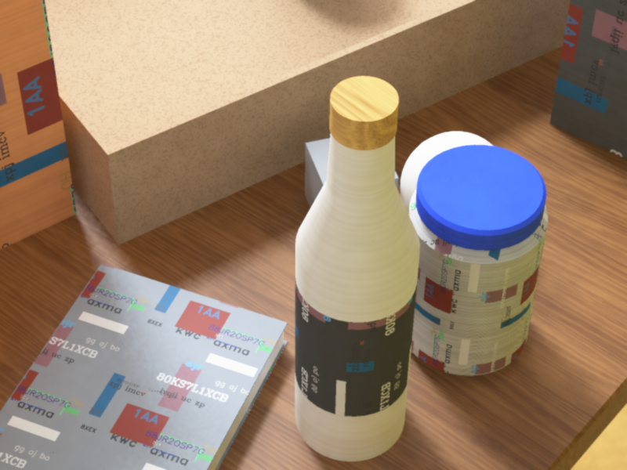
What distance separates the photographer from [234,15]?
106.3cm

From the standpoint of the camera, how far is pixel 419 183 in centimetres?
78.5

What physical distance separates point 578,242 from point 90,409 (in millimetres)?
315

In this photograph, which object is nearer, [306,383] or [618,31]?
[306,383]

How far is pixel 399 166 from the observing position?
96.3 centimetres

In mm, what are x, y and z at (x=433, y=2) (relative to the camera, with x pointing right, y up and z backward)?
(85, 165, -1075)

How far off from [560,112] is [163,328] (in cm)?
30.8

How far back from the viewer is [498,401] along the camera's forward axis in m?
0.835

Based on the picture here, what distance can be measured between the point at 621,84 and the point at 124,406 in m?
0.368

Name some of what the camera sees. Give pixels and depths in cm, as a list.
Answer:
- jar [476, 257]: 77.3 cm

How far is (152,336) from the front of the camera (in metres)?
0.842

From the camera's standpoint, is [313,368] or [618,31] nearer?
[313,368]

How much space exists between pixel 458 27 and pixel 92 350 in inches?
12.63

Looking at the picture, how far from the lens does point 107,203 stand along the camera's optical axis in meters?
0.898

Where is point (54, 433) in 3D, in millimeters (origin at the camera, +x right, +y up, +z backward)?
(-137, -105, -796)

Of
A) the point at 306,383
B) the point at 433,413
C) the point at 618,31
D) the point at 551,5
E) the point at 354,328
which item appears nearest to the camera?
the point at 354,328

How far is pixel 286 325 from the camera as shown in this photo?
850 millimetres

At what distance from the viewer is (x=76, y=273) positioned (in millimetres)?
897
